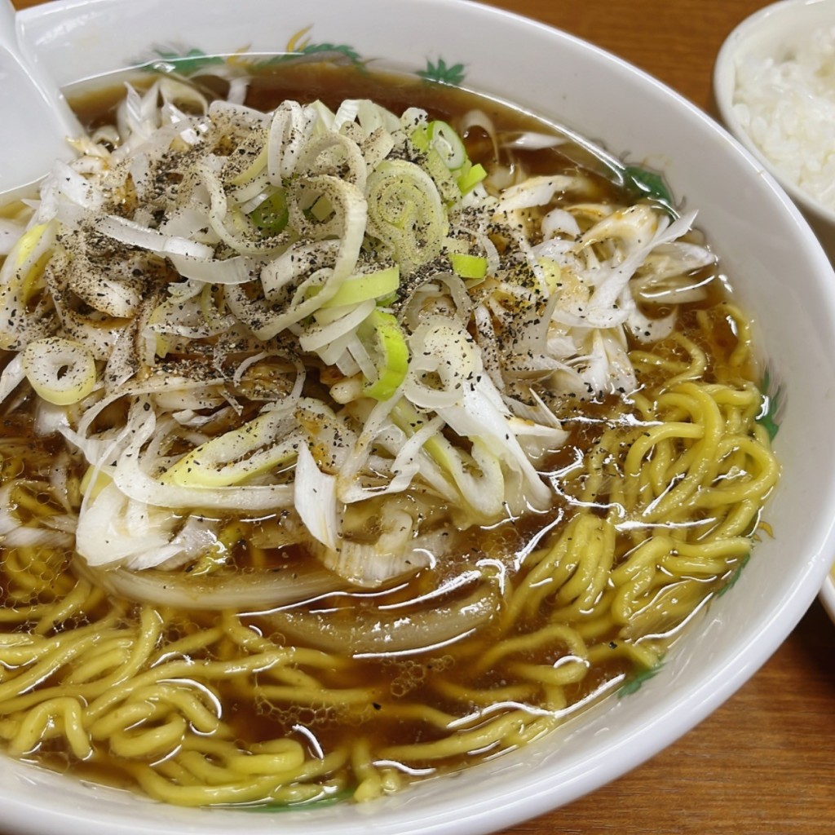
What's the sliced green onion near 237,453's width? Measure in millimetres. Number only.
Answer: 11
Depth estimate for the sliced green onion near 237,453, please. Measure in millimetres. Number only.
Answer: 271
What would a ruler say the sliced green onion near 237,453 is, lengthwise? Measure in millimetres. Number only.
Answer: 32
